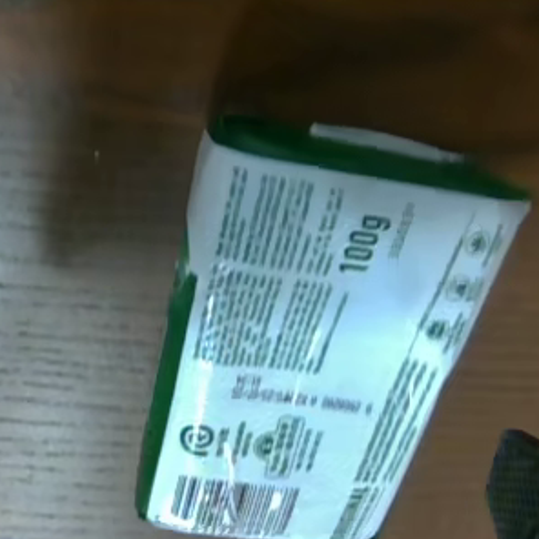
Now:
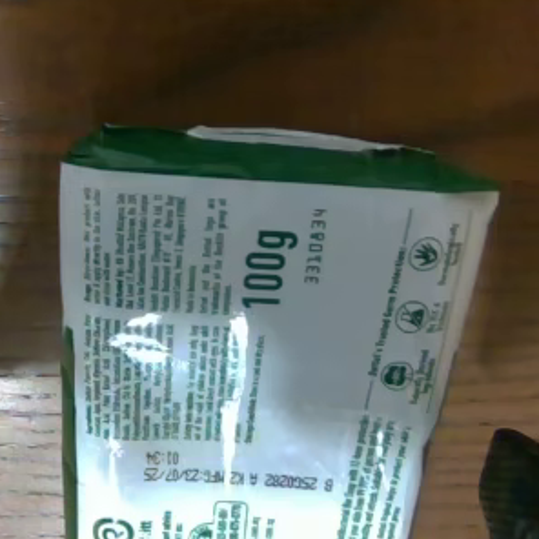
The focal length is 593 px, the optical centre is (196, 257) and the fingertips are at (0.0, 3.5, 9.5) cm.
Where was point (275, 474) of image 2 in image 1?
[331, 397]
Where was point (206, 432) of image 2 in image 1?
[286, 363]
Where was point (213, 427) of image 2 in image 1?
[292, 359]
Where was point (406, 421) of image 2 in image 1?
[436, 364]
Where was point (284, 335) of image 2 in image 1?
[364, 294]
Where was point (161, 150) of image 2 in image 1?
[296, 143]
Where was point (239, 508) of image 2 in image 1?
[298, 422]
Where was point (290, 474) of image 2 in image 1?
[342, 398]
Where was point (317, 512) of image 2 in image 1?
[356, 428]
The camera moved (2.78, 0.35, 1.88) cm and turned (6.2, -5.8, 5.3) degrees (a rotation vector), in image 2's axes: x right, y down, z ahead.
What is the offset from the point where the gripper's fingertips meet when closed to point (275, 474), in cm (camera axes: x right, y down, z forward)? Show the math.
Match in image 1: (331, 397)
Lens distortion: small
With the camera's turn undone = (331, 397) rotated by (-6.2, 5.8, -5.3) degrees = (418, 455)
Parallax in x = 418 − 275 = 143 px
Pixels from centre = 418 − 196 = 222 px
Depth = (focal length × move right − pixels from centre × move ahead) / parallax = (593 × 2.78 − 222 × 1.88) / 143 = (1648.54 − 417.36) / 143 = 1231.18 / 143 = 8.6 cm
Right of the camera = (x − centre x) × depth / focal length = (275 − 196) × 8.6 / 593 = 1.1 cm
Down from the camera = (y − centre y) × depth / focal length = (474 − 257) × 8.6 / 593 = 3.1 cm
Offset = (right, down, depth) − fingertips = (1.1, 3.1, 8.6) − (0.0, 3.5, 9.5) = (1.1, -0.4, -0.9) cm
Between the fingers? yes
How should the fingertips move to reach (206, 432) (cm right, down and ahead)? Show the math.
Match in image 1: (286, 363)
Lens distortion: small
With the camera's turn undone = (286, 363) rotated by (-6.2, 5.8, -5.3) degrees = (365, 422)
Parallax in x = 365 − 206 = 159 px
Pixels from centre = 365 − 196 = 169 px
Depth = (focal length × move right − pixels from centre × move ahead) / parallax = (593 × 2.78 − 169 × 1.88) / 159 = (1648.54 − 317.72) / 159 = 1330.82 / 159 = 8.4 cm
Right of the camera = (x − centre x) × depth / focal length = (206 − 196) × 8.4 / 593 = 0.1 cm
Down from the camera = (y − centre y) × depth / focal length = (432 − 257) × 8.4 / 593 = 2.5 cm
Offset = (right, down, depth) − fingertips = (0.1, 2.5, 8.4) − (0.0, 3.5, 9.5) = (0.1, -1.0, -1.1) cm
Between the fingers? maybe
